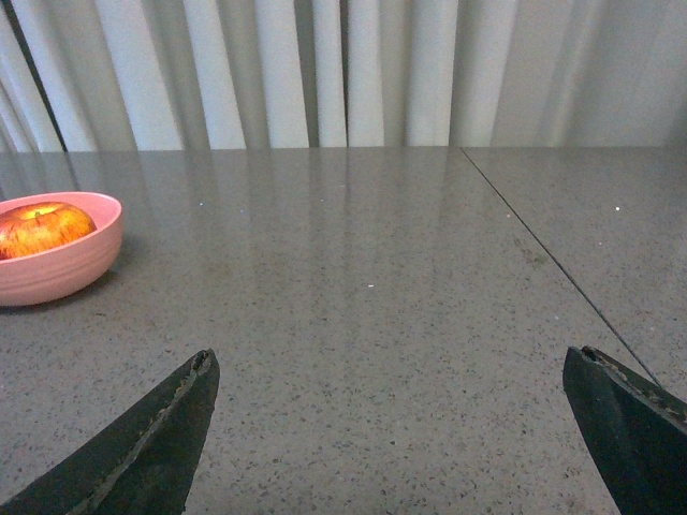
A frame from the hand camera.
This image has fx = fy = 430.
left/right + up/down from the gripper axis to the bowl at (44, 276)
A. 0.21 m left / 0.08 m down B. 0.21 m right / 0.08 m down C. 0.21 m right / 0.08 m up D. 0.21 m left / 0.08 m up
A. 0.21 m left / 0.08 m down
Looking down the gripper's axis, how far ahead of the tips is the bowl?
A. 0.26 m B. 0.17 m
B. 0.17 m
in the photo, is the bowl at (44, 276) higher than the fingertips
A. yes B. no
A. yes
